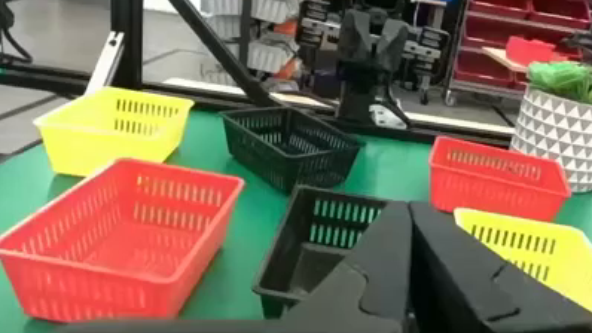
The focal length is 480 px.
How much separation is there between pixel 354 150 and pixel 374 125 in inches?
7.66

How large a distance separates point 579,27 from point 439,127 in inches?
124.75

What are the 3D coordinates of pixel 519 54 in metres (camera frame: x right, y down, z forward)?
(1.050, -0.526, 2.118)

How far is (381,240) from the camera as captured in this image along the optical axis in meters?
0.082

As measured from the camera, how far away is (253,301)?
0.362m

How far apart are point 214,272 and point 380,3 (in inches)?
14.09

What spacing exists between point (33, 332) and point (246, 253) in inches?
6.08

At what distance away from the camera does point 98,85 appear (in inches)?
27.23

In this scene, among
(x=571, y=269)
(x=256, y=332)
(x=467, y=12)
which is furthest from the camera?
(x=467, y=12)

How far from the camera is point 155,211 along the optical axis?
1.429 feet

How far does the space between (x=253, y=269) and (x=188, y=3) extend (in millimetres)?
452

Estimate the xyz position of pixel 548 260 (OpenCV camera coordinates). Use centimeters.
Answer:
(21.9, 8.3, 39.9)

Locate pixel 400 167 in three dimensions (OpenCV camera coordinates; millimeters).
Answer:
(139, 1, 625)

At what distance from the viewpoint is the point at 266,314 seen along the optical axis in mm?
303

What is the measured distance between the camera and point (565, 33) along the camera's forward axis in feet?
10.485

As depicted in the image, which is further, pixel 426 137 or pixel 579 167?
pixel 426 137

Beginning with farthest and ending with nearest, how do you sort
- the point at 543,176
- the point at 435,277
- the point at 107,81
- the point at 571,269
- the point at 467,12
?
1. the point at 467,12
2. the point at 107,81
3. the point at 543,176
4. the point at 571,269
5. the point at 435,277

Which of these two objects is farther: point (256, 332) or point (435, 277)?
point (435, 277)

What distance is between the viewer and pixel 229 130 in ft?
1.885

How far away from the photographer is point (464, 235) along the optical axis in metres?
0.082

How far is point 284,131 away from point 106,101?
0.704 feet

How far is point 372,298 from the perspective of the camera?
0.063 metres

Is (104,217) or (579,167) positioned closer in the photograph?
(104,217)
